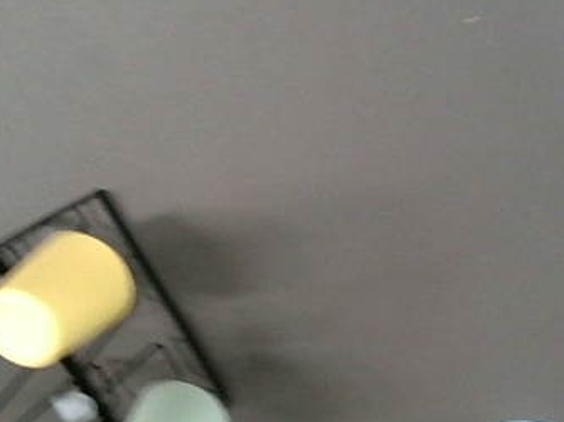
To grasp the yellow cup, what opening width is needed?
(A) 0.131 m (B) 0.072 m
(B) 0.072 m
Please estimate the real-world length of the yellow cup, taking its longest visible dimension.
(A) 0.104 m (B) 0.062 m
(A) 0.104 m
